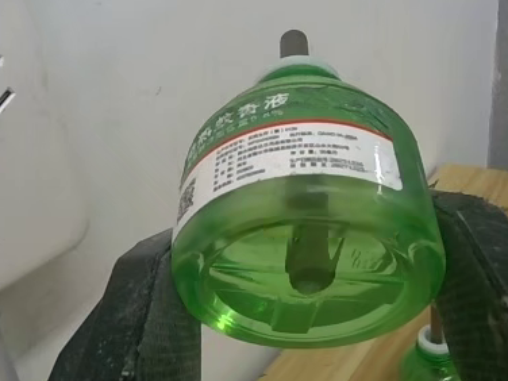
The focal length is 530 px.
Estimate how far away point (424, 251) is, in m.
0.081
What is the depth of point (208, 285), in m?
0.086
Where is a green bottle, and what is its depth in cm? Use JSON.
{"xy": [307, 238], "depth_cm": 7.9}
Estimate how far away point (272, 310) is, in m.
0.092
